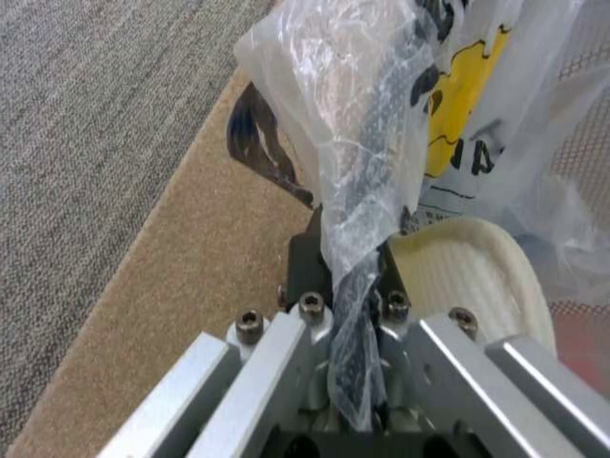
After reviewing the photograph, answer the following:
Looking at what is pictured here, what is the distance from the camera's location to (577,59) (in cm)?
13.8

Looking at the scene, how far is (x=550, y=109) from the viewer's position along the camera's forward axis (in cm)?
15.2

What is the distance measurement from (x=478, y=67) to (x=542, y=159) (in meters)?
0.08

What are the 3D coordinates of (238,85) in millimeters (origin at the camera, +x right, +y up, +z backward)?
(-94, 157, -445)

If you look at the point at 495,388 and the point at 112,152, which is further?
the point at 112,152

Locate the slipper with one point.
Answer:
[470, 274]

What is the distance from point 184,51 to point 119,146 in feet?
0.49

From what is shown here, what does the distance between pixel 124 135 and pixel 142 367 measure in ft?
0.73

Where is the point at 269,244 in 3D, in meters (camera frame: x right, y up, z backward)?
(-0.042, -0.013, -0.373)

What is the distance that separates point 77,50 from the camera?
42.1 cm

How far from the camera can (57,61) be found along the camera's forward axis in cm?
40.9

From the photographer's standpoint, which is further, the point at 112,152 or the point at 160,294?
the point at 112,152

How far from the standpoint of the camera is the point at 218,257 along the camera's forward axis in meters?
0.35

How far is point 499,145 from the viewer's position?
0.528ft

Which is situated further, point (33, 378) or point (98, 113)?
point (98, 113)

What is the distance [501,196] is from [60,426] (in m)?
0.38

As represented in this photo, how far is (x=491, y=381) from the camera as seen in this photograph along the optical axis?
0.07 meters

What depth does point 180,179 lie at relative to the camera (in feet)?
1.24
